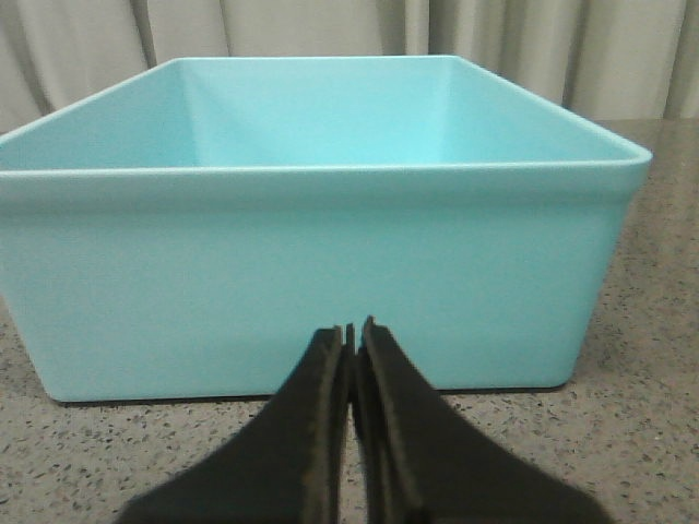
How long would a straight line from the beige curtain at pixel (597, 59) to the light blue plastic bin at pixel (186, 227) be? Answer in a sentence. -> I get 65.0 cm.
